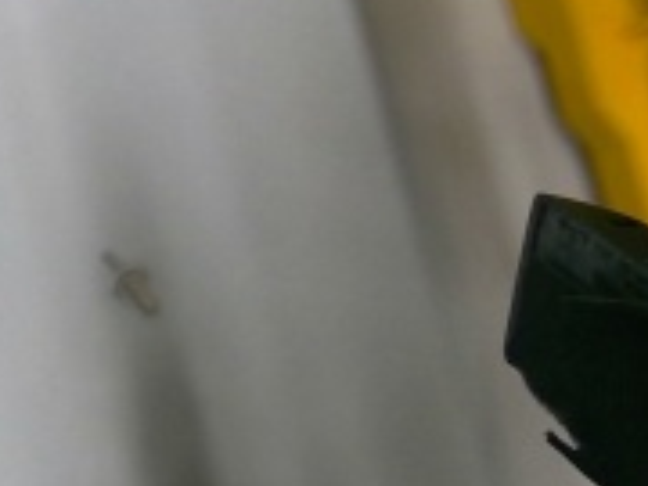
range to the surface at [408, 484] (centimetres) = 19.5
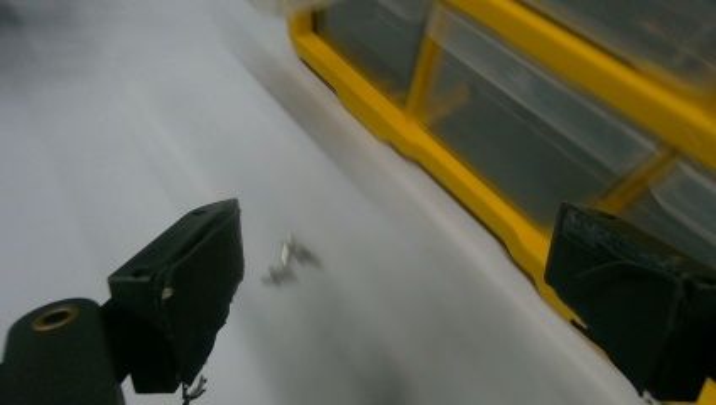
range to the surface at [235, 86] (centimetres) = 29.1
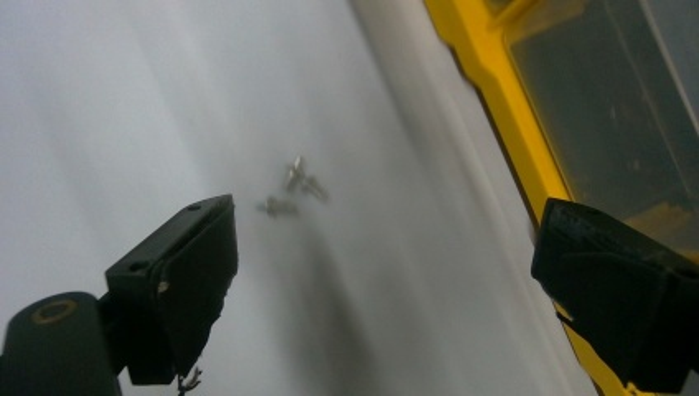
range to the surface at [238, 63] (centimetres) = 17.2
